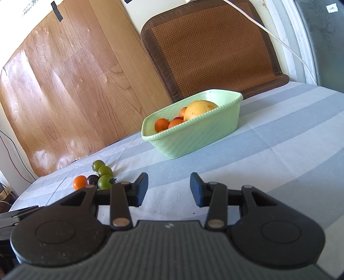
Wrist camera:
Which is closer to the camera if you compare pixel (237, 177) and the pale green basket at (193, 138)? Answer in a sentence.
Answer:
Of pixel (237, 177) and the pale green basket at (193, 138), the lower depth value goes to pixel (237, 177).
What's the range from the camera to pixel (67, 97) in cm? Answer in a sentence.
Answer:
Measured from the camera, pixel (67, 97) is 46.7 cm away.
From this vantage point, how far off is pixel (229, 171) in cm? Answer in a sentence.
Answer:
The depth of pixel (229, 171) is 17.1 cm.
